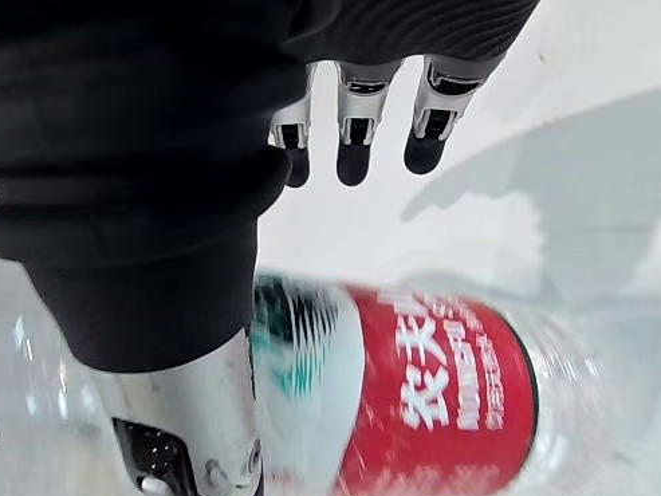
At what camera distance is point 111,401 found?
5.9cm

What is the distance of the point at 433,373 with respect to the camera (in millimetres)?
106

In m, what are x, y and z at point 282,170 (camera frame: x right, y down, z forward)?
(-0.008, -0.012, 0.065)

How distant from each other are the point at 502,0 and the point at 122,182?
5.7 centimetres

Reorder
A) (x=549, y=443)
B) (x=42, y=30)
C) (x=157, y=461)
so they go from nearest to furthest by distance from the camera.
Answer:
(x=42, y=30) < (x=157, y=461) < (x=549, y=443)

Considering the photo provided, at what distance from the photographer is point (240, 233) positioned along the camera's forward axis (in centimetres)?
5.8

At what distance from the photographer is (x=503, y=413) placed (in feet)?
0.363

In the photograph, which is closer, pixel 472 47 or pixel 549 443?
pixel 472 47

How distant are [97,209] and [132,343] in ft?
0.063

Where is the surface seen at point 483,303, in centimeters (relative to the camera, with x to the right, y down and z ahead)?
(4.5, 1.7, 12.6)

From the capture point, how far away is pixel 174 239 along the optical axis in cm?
5.1

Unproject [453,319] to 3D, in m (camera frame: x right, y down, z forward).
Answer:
(0.033, 0.020, 0.114)

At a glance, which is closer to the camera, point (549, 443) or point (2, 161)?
point (2, 161)

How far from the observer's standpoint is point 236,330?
6.4cm

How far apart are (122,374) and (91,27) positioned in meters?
0.044

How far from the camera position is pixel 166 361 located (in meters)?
0.056

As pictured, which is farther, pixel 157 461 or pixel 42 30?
pixel 157 461

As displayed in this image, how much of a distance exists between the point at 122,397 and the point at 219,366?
15mm

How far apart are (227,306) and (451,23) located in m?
0.055

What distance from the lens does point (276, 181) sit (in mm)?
62

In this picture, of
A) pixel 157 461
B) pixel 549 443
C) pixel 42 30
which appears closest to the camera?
pixel 42 30

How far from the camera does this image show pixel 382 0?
2.30 inches
